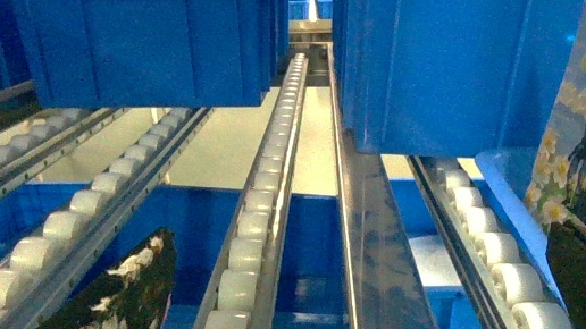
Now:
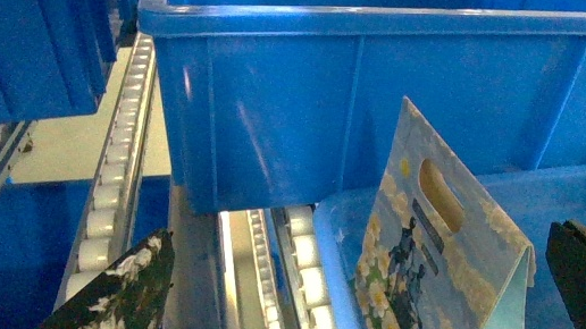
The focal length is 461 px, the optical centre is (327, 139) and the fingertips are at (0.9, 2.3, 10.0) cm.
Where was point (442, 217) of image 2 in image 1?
out of view
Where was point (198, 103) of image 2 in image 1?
[383, 34]
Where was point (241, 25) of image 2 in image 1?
out of view
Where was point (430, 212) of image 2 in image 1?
out of view
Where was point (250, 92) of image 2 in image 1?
[427, 33]
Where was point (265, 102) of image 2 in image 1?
[438, 45]
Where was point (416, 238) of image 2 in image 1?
out of view
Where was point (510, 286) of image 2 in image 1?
out of view
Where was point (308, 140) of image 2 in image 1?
[474, 85]
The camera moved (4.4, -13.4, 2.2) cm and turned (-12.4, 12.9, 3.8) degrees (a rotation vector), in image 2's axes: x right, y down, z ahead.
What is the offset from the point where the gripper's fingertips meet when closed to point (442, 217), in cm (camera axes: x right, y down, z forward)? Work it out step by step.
Match in image 1: out of view, so can't triangulate
Depth ≈ 22.9 cm
Right of the camera = (x - centre x) · depth / focal length = (442 - 327) · 22.9 / 461 = 5.7 cm
Down from the camera = (y - centre y) · depth / focal length = (217 - 139) · 22.9 / 461 = 3.9 cm
From the fingertips = (right, down, depth) - fingertips = (5.7, 3.9, 22.9) - (0.9, 2.3, 10.0) = (4.8, 1.6, 12.9) cm
Would the fingertips close on that exact spot? no
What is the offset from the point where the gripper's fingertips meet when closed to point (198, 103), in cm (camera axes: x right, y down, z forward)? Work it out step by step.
Match in image 1: (383, 34)
Lens distortion: small
Without the rotation = (383, 34) rotated by (12.4, -12.9, -3.8) degrees = (268, -79)
Disparity in y = -79 - 103 = -182 px
Pixels from centre = -79 - 139 = -218 px
Depth = (focal length · move down - pixels from centre · move ahead) / disparity = (461 · (-13.4) - (-218) · 2.2) / (-182) = (-6177.4 - (-479.6)) / (-182) = -5697.8 / (-182) = 31.3 cm
Right of the camera = (x - centre x) · depth / focal length = (198 - 327) · 31.3 / 461 = -8.8 cm
Down from the camera = (y - centre y) · depth / focal length = (103 - 139) · 31.3 / 461 = -2.4 cm
From the fingertips = (right, down, depth) - fingertips = (-8.8, -2.4, 31.3) - (0.9, 2.3, 10.0) = (-9.7, -4.7, 21.3) cm
Would the fingertips close on that exact spot? no
